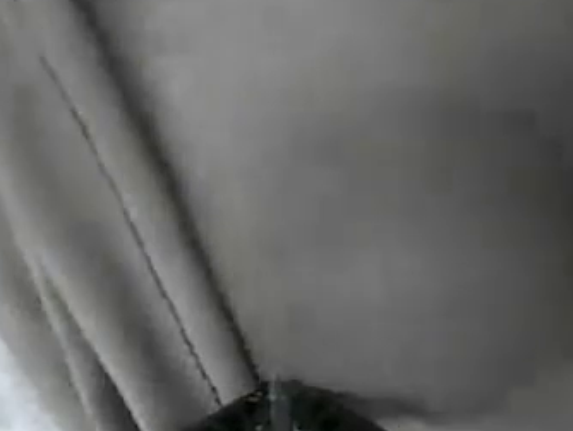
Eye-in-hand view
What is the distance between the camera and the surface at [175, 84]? About 110 millimeters
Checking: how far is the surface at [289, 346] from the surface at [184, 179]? About 33 millimeters
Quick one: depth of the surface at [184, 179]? About 116 millimeters
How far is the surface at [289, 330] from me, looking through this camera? About 126 millimeters
